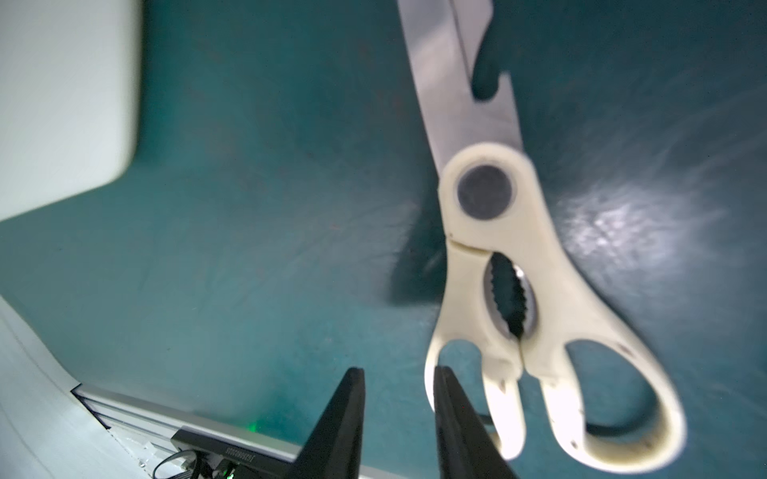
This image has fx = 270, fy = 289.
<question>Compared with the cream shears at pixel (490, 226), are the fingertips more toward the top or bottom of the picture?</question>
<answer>bottom</answer>
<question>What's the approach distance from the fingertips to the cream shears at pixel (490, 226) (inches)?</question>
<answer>about 0.3 in</answer>
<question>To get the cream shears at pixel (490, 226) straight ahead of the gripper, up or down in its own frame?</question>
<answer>up</answer>
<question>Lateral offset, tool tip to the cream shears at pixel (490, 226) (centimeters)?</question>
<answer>3.0 cm right</answer>
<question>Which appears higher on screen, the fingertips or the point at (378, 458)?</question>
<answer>the fingertips</answer>
